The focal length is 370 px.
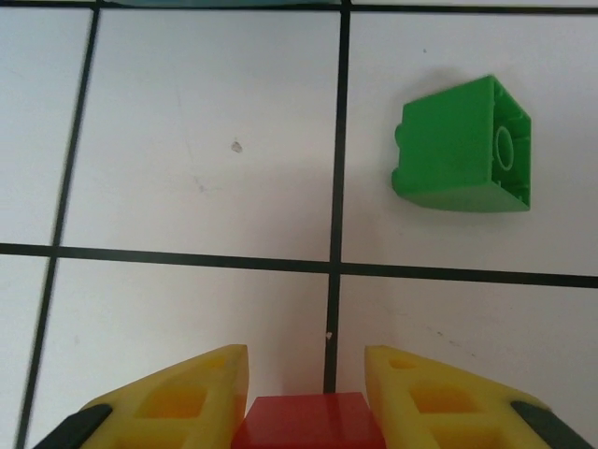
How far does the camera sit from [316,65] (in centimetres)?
13.7

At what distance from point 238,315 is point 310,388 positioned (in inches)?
1.30

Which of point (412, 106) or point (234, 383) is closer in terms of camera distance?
point (234, 383)

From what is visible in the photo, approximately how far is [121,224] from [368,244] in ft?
0.286

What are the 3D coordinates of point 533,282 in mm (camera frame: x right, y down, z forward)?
(77, 18, 120)

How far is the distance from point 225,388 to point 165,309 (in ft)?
0.212

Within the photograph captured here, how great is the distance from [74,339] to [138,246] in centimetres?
3.8

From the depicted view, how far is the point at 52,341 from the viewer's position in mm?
125

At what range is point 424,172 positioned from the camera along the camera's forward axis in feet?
0.358

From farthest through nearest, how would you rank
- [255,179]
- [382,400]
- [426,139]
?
[255,179] > [426,139] > [382,400]

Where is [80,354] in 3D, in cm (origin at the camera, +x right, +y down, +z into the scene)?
(-7.4, 4.2, 12.4)

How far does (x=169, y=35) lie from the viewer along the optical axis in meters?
0.143

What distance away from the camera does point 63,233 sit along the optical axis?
0.131 meters

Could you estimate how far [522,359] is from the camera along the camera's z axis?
11.6 cm

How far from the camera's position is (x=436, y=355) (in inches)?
4.64

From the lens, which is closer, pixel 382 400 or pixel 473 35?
pixel 382 400

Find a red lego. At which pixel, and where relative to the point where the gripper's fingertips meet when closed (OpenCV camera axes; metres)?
[308, 424], offset (0.000, 0.008, -0.013)

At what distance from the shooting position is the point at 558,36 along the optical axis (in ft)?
0.441
